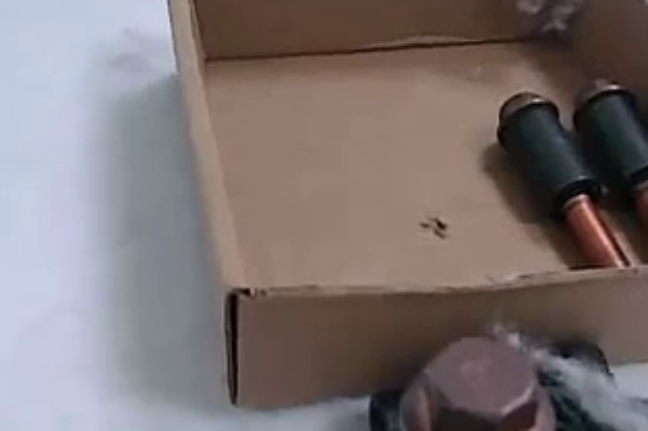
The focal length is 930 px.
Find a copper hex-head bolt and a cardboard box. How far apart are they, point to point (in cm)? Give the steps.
Copper hex-head bolt: at (541, 146), depth ≈ 29.7 cm
Cardboard box: at (346, 73), depth ≈ 34.0 cm
Gap in the image plane ≈ 7.1 cm
Depth gap = 34.0 - 29.7 = 4.3 cm
Total distance = √(gap in the image plane² + depth gap²) = √(7.1² + 4.3²) = 8.3 cm
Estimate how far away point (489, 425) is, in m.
0.126
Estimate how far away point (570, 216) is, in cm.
28.7
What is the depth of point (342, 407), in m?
0.244
